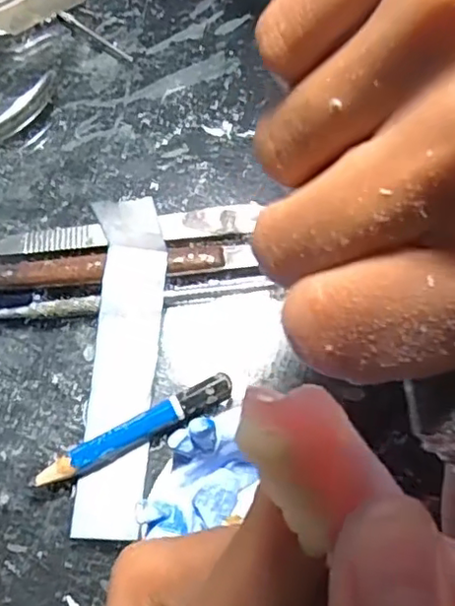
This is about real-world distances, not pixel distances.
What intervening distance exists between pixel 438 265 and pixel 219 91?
18.2 cm

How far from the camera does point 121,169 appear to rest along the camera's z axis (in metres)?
0.233

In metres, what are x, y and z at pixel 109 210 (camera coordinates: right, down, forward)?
(-0.040, -0.032, 0.201)

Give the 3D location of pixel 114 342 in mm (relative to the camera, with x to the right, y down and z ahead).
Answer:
(-38, 12, 204)

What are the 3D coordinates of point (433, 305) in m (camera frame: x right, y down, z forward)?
(0.030, 0.000, 0.090)

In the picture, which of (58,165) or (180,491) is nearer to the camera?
(180,491)

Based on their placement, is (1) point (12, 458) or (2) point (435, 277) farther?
(1) point (12, 458)

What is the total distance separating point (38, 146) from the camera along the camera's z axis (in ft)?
0.780

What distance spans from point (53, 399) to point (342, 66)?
0.494 ft

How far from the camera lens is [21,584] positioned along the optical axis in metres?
0.187

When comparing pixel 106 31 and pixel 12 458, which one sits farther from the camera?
pixel 106 31

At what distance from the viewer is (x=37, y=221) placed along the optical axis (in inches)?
8.94

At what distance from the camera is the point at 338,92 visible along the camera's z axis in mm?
94

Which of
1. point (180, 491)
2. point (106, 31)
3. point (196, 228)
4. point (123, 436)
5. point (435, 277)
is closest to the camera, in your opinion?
point (435, 277)

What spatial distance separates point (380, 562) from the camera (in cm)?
9.2

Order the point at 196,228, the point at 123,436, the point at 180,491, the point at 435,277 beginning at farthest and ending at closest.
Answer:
the point at 196,228, the point at 123,436, the point at 180,491, the point at 435,277

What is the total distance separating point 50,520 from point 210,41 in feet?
0.654

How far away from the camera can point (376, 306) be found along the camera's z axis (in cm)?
9.4

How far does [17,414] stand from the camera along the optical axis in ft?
0.662

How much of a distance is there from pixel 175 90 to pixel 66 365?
122 mm

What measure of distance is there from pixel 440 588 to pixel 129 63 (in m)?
0.228

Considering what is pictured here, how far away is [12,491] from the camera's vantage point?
0.637 ft

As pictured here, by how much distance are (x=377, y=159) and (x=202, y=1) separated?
212 millimetres
